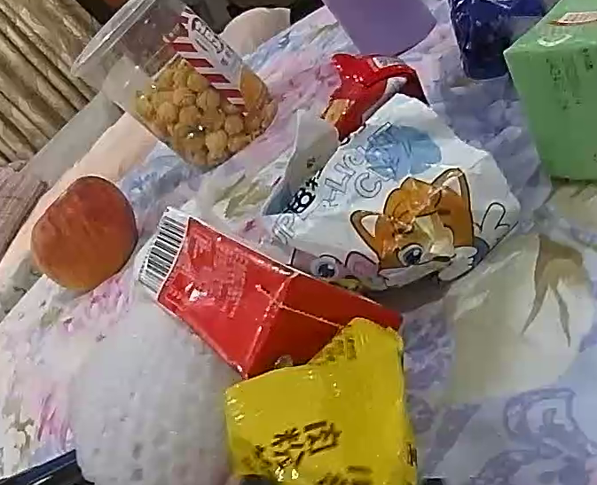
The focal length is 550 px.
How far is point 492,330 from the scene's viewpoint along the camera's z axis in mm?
144

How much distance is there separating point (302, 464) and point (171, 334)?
7.7 centimetres

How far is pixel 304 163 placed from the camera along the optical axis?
0.18 m

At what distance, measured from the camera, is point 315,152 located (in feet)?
0.60

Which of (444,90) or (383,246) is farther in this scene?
(444,90)

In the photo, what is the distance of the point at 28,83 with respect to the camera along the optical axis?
2.47m

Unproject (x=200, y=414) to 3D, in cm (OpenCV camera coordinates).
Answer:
(-3.0, 5.1, 15.7)

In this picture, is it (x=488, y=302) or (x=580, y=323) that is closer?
(x=580, y=323)

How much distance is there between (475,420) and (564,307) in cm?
4.0

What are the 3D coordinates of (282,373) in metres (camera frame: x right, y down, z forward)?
(-0.004, 0.030, 0.123)

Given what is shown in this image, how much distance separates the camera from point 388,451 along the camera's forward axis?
10.6 cm

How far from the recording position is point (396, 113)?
0.559 ft

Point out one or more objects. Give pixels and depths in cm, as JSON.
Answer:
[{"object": "red carton", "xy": [256, 301], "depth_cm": 14.6}, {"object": "cat-print snack bag", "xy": [398, 204], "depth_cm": 15.9}, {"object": "green box", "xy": [585, 89], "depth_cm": 14.0}, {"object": "yellow wrapper", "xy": [327, 443], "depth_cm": 10.7}, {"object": "blue wrapper", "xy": [487, 0], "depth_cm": 21.4}]

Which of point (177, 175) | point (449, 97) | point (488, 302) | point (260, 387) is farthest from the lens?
point (177, 175)

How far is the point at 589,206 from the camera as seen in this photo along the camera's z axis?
0.500 feet

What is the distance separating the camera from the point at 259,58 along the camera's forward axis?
63.3cm

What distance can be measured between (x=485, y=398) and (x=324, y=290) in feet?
0.17

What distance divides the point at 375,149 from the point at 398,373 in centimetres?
7.6
